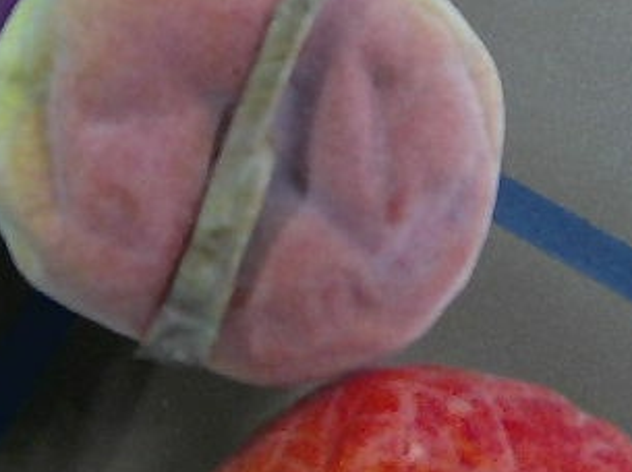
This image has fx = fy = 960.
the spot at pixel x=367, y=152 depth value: 132 mm
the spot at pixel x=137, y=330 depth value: 136 mm
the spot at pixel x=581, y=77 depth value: 201 mm
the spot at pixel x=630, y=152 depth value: 200 mm
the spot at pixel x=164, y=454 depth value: 189 mm
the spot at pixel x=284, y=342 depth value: 137 mm
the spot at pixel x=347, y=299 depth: 136 mm
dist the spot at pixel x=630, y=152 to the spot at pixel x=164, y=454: 113 mm
